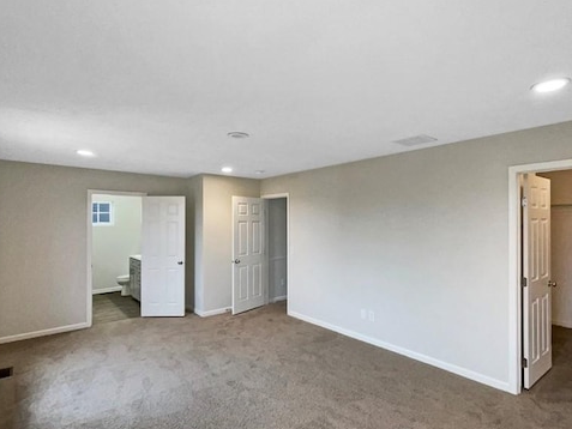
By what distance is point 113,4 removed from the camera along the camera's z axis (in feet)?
4.02

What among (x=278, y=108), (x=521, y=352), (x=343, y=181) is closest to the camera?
(x=278, y=108)

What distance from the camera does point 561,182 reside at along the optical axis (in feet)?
14.8

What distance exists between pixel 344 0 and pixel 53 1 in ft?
3.52

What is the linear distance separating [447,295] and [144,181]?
5035 millimetres

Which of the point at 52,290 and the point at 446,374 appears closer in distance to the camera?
the point at 446,374

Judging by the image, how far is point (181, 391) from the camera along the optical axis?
3.14 m

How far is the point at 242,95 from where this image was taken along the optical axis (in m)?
2.06

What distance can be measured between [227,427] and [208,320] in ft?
9.25

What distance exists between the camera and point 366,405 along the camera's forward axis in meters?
2.76

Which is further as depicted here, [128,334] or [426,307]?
[128,334]

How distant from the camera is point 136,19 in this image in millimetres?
1316

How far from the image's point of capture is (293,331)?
15.3ft

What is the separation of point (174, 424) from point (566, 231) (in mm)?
5661

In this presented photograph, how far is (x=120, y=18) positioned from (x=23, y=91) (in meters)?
1.29

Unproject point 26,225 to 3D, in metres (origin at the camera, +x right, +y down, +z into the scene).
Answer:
(-3.55, 0.15, 4.74)

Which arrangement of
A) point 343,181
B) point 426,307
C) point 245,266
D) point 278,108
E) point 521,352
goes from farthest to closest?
point 245,266 > point 343,181 > point 426,307 > point 521,352 > point 278,108

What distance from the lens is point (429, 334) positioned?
11.4ft

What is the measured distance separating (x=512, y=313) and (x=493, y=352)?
1.50 feet

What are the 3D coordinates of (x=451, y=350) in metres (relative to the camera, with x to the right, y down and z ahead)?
(1.79, 1.46, 3.29)

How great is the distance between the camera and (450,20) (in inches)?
48.1

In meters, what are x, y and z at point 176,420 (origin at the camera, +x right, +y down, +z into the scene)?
(-0.87, 1.66, 2.70)
